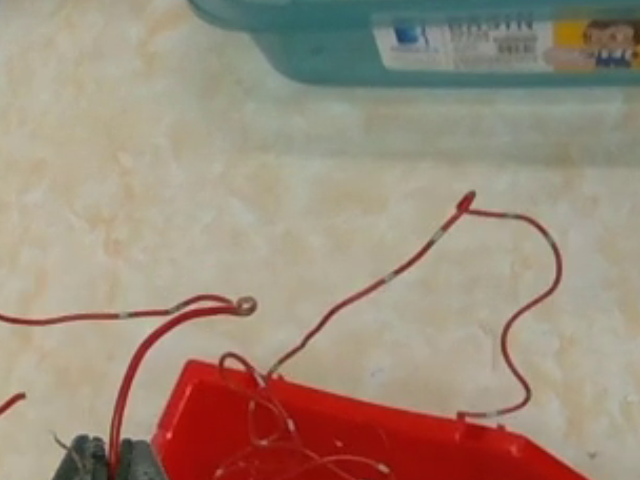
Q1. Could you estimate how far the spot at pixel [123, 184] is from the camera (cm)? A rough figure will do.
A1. Roughly 57 cm

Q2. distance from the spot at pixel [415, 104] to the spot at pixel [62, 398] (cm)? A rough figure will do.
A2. Roughly 26 cm

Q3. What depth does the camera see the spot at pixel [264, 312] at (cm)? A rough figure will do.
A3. Roughly 49 cm

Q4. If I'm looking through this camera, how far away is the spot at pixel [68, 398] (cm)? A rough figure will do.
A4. Roughly 49 cm

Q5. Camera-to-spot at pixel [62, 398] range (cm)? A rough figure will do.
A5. Roughly 49 cm

